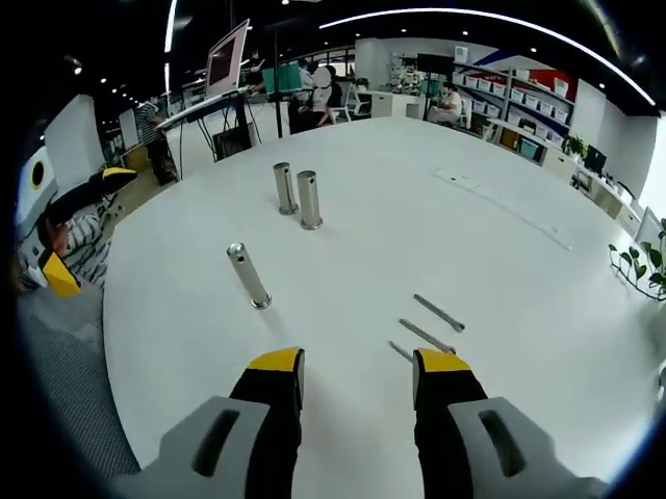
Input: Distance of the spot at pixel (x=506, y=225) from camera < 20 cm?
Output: No.
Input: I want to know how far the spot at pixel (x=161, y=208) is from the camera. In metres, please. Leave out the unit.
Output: 0.309
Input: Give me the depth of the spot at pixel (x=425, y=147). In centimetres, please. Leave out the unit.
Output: 51.0
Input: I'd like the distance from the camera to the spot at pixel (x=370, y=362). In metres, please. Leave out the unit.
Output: 0.144
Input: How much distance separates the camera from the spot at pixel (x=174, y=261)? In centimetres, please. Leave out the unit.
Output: 21.1
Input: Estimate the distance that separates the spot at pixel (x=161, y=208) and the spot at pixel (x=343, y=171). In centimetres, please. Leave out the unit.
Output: 36.5
